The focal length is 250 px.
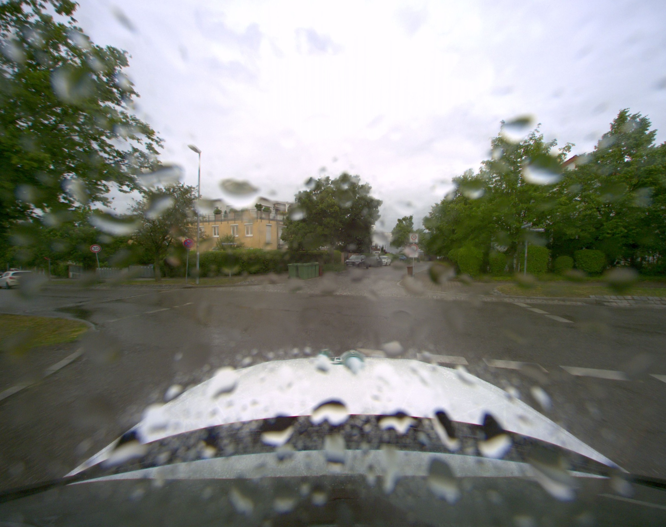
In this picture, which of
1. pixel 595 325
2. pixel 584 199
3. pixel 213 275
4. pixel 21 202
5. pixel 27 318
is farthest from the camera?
pixel 213 275

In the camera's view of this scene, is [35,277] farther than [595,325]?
Yes

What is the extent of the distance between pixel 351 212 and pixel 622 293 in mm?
16317

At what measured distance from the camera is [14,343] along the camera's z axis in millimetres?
5048

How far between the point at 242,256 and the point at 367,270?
1299 centimetres

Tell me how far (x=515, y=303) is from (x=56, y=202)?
42.5 ft

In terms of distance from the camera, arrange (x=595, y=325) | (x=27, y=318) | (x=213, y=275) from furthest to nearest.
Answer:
(x=213, y=275)
(x=27, y=318)
(x=595, y=325)

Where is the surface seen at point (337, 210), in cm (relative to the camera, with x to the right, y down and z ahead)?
(33, -392, 1857)

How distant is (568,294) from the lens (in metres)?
9.23

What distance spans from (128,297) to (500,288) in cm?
1705

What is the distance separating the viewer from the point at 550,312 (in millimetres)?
7012

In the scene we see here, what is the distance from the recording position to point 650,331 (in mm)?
5251

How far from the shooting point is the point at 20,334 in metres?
5.50

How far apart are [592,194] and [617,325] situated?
1247 cm

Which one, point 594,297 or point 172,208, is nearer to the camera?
point 594,297

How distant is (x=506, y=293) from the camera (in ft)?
32.7

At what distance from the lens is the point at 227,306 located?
8.79m

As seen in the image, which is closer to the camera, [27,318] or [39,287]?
[27,318]

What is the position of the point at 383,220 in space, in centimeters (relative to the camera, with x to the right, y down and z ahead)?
(373, -310, 1831)

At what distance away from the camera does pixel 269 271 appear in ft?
72.2

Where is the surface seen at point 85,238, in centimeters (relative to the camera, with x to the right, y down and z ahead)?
(-1979, -201, 2035)

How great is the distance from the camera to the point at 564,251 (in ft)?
59.5

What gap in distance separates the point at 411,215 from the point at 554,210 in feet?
126
